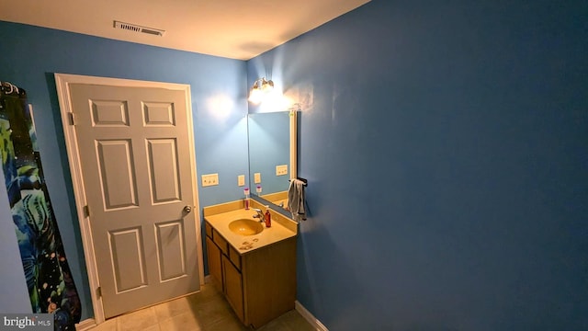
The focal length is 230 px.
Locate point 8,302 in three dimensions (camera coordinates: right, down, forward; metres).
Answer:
(-1.02, 0.49, 0.83)

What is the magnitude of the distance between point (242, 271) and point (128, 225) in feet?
3.79

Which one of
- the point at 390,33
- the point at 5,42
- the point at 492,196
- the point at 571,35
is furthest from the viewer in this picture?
the point at 5,42

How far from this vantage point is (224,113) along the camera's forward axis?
246cm

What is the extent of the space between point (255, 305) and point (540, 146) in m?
2.04

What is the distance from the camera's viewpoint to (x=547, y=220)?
0.80 m

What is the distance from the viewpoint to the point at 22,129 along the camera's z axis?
1.26m

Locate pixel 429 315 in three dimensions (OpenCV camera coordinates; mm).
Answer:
(696, 772, 1188)

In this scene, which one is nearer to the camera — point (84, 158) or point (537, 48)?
point (537, 48)

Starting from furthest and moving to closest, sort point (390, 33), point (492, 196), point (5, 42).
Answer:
point (5, 42), point (390, 33), point (492, 196)

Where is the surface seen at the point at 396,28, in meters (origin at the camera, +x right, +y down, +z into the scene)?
(0.53, -0.71, 1.19)

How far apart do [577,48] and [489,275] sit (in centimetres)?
86

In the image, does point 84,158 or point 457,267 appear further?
point 84,158

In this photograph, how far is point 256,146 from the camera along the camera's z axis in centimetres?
251

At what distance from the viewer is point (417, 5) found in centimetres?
109

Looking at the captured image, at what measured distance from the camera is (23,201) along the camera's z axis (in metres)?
1.18

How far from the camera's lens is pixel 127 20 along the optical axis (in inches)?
60.9

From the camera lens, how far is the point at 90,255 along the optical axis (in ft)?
6.45

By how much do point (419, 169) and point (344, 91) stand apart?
677 millimetres

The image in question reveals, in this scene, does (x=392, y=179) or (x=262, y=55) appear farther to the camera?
(x=262, y=55)

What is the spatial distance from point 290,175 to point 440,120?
4.11 feet

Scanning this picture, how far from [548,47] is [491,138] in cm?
32

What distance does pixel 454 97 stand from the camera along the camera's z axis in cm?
101
